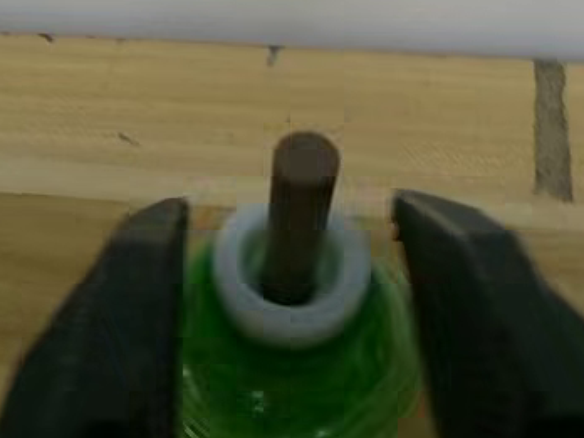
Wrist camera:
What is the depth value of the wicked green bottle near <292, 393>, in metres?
The camera is 0.095 metres from the wicked green bottle near <292, 393>.

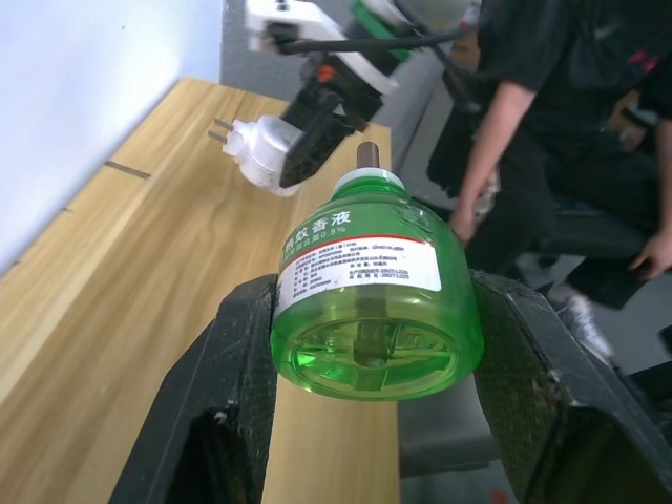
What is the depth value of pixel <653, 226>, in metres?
The camera is 0.915 metres from pixel <653, 226>.

